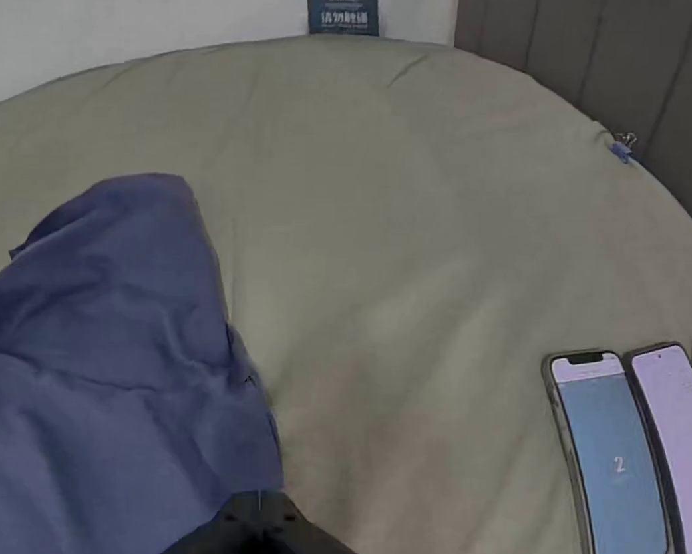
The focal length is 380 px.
(1) Could you estimate how far point (205, 462) is from the camera?
Solution: 15.2 cm
(2) Is point (511, 311) nearer to the camera than point (285, 477), or the other way round?
Solution: point (285, 477)
(3) Who is nearer to the camera, point (28, 387) or point (565, 291)?
Solution: point (28, 387)
(4) So how far away from us is point (527, 307) in this picture?
Solution: 24.3 cm
(5) How far is point (360, 178) from me, looking through this camera?
Solution: 32.5 cm
